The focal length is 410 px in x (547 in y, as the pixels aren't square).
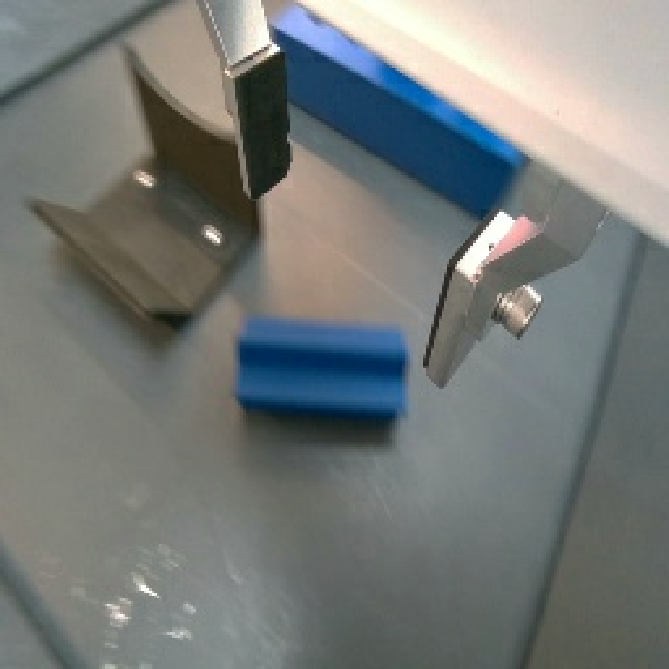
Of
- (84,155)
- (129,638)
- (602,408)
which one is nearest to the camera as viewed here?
(129,638)

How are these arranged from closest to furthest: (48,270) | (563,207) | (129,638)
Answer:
(563,207) → (129,638) → (48,270)

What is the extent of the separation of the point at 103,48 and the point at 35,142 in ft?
0.39

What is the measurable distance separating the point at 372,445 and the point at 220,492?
9.3 cm

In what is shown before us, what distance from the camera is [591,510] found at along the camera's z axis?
22.7 cm

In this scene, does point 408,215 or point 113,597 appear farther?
point 408,215

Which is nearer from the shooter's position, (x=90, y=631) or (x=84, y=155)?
(x=90, y=631)

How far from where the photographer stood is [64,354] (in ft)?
0.89

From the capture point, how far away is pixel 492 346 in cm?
28.8

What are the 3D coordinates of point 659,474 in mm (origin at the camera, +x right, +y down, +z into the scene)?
(177, 56, 215)

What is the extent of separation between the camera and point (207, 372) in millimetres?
269

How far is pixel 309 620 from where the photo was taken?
0.21m

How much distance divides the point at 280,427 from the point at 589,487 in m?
0.18

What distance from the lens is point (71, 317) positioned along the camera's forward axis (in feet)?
0.93

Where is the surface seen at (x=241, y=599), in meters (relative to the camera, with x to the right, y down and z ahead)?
(-0.045, 0.105, 0.214)

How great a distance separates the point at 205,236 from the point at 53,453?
14.6 cm

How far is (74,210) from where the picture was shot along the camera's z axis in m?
0.30

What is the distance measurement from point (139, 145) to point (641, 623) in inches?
16.53

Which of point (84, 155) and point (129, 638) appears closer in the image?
point (129, 638)

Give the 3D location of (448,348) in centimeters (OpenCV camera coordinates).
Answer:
(3.7, 0.3, 12.6)

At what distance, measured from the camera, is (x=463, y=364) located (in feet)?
0.92

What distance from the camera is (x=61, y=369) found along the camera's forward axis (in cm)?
26.5

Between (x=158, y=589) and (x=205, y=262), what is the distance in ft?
0.54
